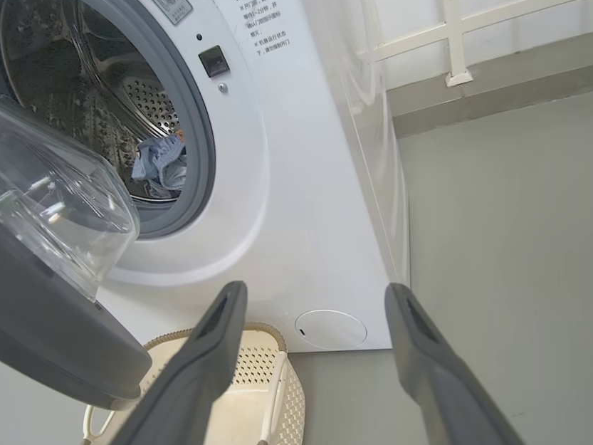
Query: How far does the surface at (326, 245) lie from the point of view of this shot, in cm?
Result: around 38.3 centimeters
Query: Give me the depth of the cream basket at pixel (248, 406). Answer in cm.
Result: around 53.6 centimeters
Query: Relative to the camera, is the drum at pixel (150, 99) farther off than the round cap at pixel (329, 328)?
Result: yes
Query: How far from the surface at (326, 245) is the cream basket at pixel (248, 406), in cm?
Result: around 32.5 centimeters
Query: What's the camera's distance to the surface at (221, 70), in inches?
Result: around 12.1 inches
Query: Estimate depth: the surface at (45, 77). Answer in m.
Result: around 0.529 meters
